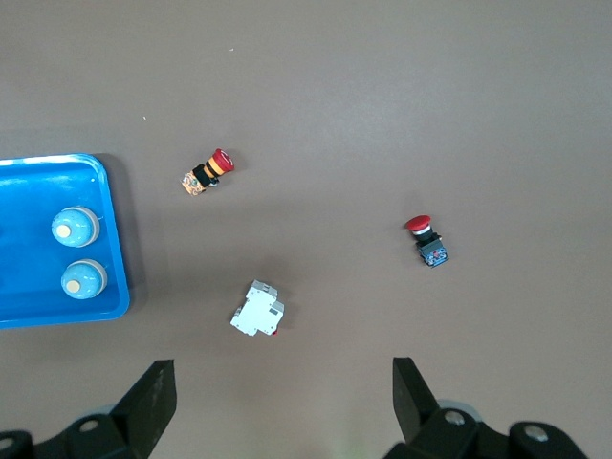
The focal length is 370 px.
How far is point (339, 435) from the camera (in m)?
0.673
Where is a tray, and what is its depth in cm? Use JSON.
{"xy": [43, 185], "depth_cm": 58.1}
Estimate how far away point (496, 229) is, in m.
0.596
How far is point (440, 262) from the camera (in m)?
0.583
